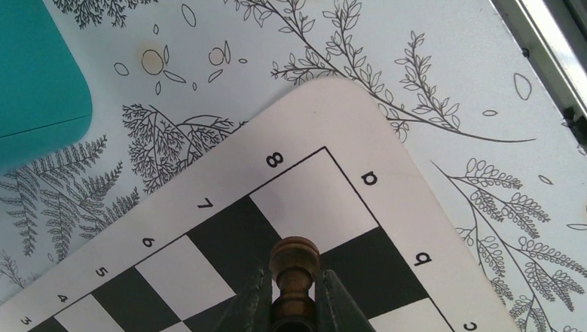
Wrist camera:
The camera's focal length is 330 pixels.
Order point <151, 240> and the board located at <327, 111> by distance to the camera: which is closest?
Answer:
The board located at <327, 111> is nearer the lens.
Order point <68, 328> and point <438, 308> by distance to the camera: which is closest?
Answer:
Point <438, 308> is nearer the lens.
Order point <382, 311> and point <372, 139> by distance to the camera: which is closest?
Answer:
Point <372, 139> is nearer the lens.
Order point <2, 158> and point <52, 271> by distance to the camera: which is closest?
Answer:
Point <2, 158> is nearer the lens.
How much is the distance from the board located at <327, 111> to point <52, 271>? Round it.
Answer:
17 cm
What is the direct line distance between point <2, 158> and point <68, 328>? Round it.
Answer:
13 cm or so.
